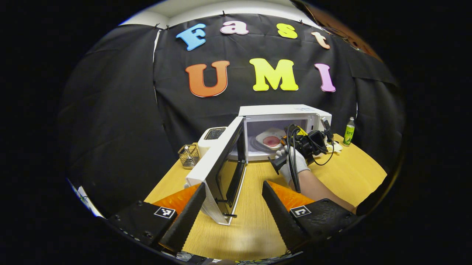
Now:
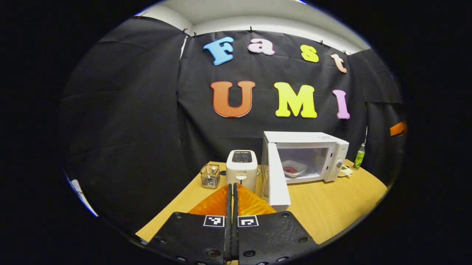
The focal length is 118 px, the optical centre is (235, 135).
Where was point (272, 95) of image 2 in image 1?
[248, 71]
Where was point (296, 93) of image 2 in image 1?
[274, 67]
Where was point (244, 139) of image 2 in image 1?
[224, 117]
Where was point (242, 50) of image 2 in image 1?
[214, 33]
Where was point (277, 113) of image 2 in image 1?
[255, 88]
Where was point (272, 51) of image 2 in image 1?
[246, 31]
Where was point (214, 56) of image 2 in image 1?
[186, 43]
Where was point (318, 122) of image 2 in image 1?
[300, 95]
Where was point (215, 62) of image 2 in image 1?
[188, 48]
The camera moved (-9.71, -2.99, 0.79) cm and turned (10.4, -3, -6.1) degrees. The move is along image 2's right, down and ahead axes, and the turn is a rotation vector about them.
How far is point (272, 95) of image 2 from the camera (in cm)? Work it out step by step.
In image 1: (248, 71)
Lens distortion: too large to triangulate
Estimated depth: about 80.1 cm
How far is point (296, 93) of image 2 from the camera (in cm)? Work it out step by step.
In image 1: (274, 67)
Lens distortion: too large to triangulate
Estimated depth: about 78.2 cm
